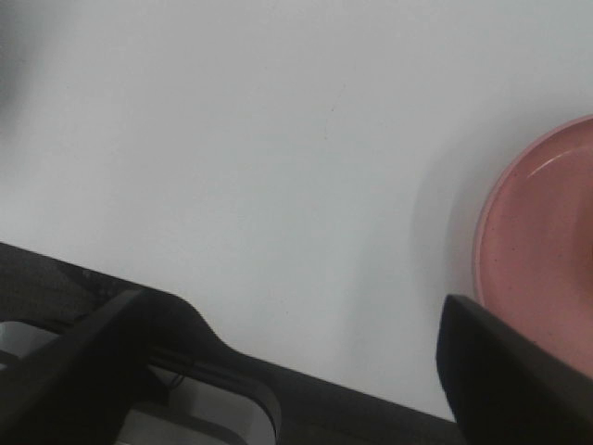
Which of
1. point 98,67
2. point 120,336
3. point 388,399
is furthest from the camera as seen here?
point 98,67

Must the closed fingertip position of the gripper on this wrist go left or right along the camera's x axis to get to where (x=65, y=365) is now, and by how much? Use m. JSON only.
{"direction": "left", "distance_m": 0.045}

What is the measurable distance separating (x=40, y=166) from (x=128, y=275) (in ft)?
0.354

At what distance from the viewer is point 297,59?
13.53 inches

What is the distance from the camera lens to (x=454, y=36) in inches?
13.31

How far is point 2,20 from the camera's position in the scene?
0.377 metres

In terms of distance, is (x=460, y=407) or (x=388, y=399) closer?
(x=460, y=407)

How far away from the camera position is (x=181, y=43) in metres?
0.353

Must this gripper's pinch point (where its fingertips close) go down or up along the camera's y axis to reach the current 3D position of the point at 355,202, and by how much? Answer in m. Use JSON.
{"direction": "up", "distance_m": 0.041}

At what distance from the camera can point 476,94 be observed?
0.330m

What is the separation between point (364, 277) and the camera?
1.036 feet

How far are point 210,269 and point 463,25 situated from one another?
253 mm

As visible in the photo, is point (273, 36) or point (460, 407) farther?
point (273, 36)

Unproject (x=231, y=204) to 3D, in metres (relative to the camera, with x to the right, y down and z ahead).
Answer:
(-0.047, -0.001, 0.334)

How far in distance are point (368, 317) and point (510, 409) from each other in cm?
22.8

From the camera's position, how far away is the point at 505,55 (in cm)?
33.3

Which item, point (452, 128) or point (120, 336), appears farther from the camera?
point (452, 128)

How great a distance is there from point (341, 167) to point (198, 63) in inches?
5.26

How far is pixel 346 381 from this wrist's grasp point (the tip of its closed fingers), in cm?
20.7

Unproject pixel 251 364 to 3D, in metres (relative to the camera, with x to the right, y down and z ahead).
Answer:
(-0.031, 0.110, 0.323)

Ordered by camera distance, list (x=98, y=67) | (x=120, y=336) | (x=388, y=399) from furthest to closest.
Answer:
(x=98, y=67) → (x=388, y=399) → (x=120, y=336)

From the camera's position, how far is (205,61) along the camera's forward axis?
350mm

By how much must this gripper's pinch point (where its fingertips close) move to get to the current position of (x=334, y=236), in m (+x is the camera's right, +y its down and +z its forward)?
(0.022, -0.017, 0.206)

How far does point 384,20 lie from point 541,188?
16.2 centimetres

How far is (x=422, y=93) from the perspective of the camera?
333mm

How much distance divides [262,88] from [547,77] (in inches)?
7.93

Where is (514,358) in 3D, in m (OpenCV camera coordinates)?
(0.040, 0.028, 0.086)
